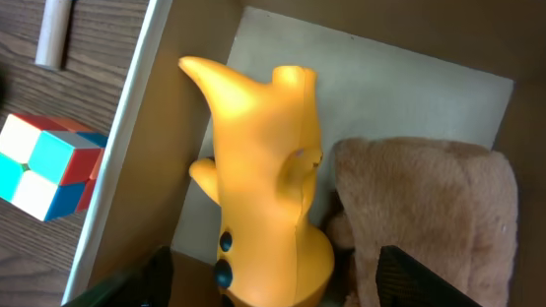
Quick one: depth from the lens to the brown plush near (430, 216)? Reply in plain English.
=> It's about 12.9 cm away.
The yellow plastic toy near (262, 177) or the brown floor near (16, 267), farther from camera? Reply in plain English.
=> the brown floor
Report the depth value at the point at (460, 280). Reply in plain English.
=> Its depth is about 12.0 cm.
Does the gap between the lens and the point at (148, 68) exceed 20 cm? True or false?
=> false
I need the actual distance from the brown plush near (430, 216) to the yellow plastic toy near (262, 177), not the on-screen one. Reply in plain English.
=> Approximately 7.4 cm.
